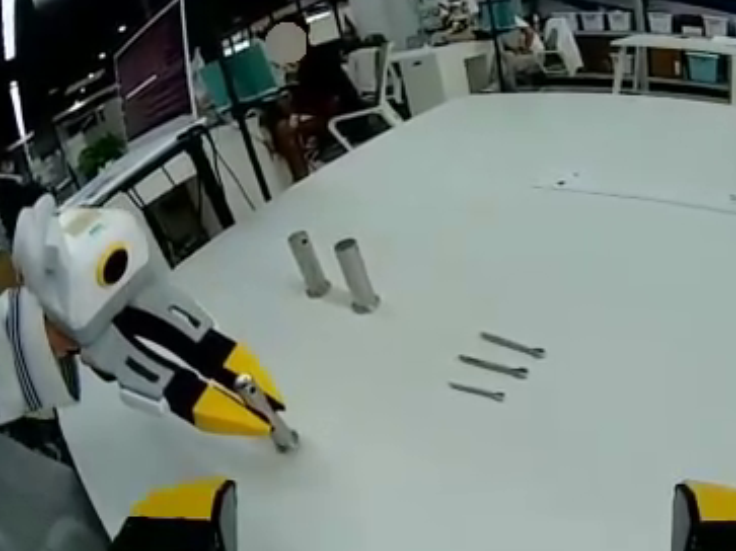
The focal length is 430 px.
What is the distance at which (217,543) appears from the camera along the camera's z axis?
8.1cm

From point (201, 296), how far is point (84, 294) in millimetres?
310

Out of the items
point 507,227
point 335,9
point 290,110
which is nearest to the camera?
point 507,227

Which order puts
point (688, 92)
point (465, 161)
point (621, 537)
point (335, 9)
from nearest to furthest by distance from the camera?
point (621, 537) < point (465, 161) < point (688, 92) < point (335, 9)

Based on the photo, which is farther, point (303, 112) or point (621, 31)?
point (621, 31)

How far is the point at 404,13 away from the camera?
5.20m

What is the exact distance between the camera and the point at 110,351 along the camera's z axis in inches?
9.02

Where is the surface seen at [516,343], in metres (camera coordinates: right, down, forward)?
(0.105, 0.048, 0.291)

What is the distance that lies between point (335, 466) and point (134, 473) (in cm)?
18.4

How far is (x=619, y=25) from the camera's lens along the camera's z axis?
373.3cm

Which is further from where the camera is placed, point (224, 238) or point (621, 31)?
point (621, 31)

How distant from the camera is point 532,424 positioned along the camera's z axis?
0.23 metres

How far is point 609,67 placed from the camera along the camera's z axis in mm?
4074

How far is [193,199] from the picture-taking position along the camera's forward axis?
2286mm

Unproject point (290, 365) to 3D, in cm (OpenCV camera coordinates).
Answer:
(-6.5, 7.3, 34.7)

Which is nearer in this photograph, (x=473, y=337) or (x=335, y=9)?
(x=473, y=337)

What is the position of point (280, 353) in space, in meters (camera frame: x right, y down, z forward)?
(-0.077, 0.067, 0.366)

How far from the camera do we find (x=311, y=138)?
90.27 inches

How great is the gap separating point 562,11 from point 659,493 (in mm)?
5620

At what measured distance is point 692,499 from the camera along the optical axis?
0.242 ft

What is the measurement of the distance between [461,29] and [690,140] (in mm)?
4188

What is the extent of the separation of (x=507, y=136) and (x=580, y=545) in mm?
681

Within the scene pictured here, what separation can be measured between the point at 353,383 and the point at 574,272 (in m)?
0.21
